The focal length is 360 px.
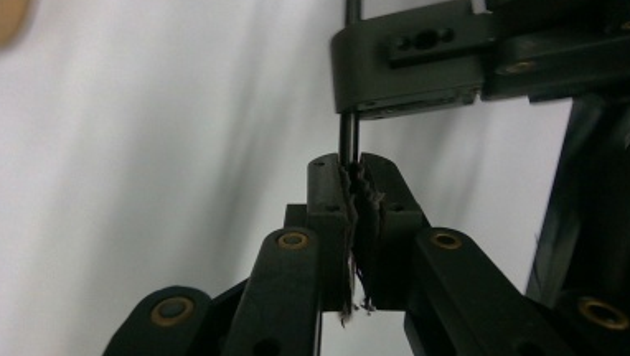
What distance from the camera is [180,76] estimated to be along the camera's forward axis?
0.208m

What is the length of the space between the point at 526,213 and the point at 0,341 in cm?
32.0

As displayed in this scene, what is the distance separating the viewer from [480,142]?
22.1 cm

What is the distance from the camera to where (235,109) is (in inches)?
8.28

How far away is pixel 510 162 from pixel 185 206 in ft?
0.657

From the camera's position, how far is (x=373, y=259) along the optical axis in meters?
0.076

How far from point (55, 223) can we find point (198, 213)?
81 millimetres

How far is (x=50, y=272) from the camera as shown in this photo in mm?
204

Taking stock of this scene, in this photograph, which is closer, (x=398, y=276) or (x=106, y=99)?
(x=398, y=276)

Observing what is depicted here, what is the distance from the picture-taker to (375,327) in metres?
0.218

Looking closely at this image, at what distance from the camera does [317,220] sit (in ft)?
0.236

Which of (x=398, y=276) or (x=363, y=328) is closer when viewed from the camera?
(x=398, y=276)

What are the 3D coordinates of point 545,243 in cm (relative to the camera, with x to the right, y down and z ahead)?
(14.6, 4.1, 22.6)

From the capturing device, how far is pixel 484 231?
0.730ft

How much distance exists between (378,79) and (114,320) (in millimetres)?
208

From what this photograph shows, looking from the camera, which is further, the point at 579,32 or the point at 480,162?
the point at 480,162

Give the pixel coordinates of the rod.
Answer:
[347,137]

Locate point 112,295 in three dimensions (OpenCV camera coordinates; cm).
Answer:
(-11.7, 6.8, 20.7)
